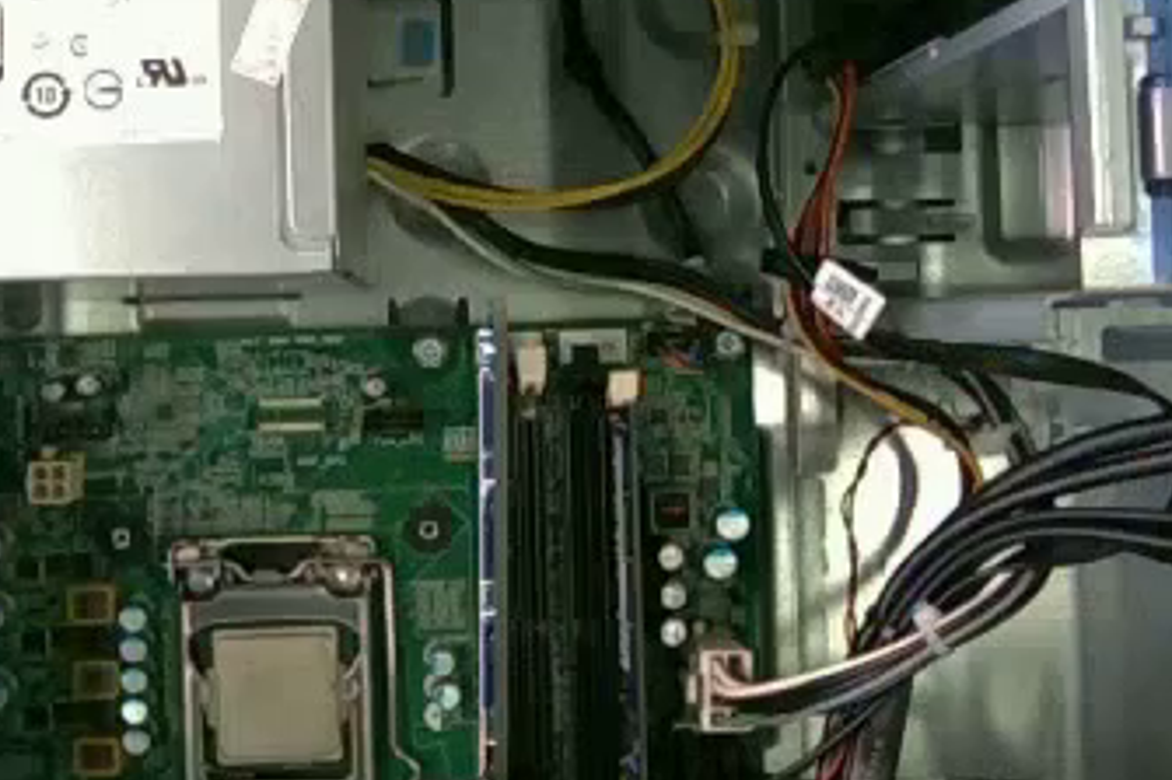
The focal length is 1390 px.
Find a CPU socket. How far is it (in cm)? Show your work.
Pixel: (278, 624)
Endpoints: (183, 676), (372, 676)
Size in the image = 372 - 183 = 189 px
Actual size ≈ 4.5 cm
Depth = focal length × actual size / size in the image = 1390 × 4.5 / 189 = 33.1 cm
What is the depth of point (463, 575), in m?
0.338
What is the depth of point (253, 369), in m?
0.339
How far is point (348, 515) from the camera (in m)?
0.337
